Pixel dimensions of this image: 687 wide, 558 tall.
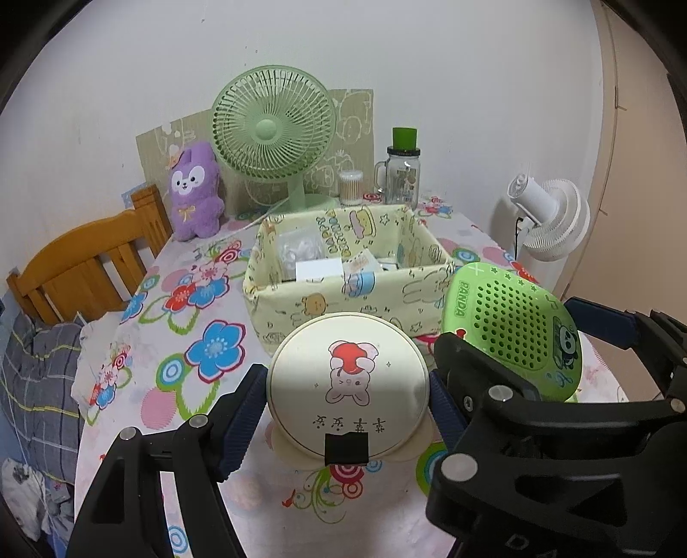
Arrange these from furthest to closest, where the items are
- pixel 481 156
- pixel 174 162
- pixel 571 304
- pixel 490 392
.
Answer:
pixel 481 156 → pixel 174 162 → pixel 571 304 → pixel 490 392

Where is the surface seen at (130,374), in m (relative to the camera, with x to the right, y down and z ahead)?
(-0.288, 0.100, 0.255)

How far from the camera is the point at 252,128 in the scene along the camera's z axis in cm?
32.8

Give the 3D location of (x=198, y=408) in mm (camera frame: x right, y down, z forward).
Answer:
(-156, 114, 230)

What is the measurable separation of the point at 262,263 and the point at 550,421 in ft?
0.902

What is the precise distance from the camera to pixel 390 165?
50.6 cm

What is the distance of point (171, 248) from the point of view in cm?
50.6

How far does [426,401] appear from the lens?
0.106 m

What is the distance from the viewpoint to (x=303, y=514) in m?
0.158

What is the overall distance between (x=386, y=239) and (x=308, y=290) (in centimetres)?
18.8

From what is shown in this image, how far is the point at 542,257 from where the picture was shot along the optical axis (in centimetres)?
64.2

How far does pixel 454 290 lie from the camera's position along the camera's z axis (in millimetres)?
120

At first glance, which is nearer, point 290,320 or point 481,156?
point 290,320

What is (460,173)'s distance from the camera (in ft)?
2.196

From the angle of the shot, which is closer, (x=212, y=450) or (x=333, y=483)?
(x=212, y=450)

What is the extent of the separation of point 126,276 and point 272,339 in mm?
690

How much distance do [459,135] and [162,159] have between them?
2.595ft

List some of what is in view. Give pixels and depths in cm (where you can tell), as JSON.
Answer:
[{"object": "purple plush", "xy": [193, 193], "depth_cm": 46.5}, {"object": "green fan", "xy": [272, 128], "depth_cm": 33.0}, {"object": "glass jar", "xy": [401, 176]}, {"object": "yellow fabric box", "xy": [343, 262]}, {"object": "round cream tin", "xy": [348, 381], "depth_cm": 11.2}]
